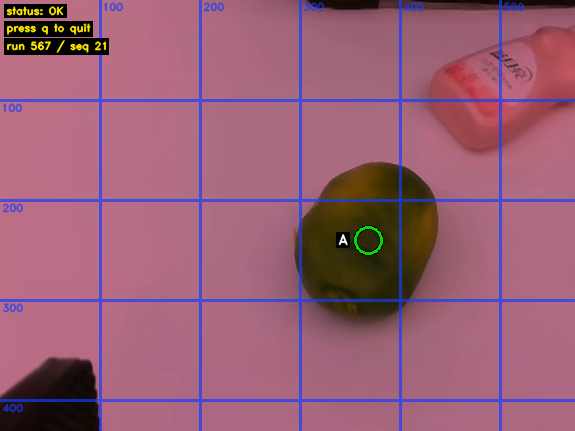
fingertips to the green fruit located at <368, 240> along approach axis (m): 0.216
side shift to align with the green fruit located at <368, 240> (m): right 0.010
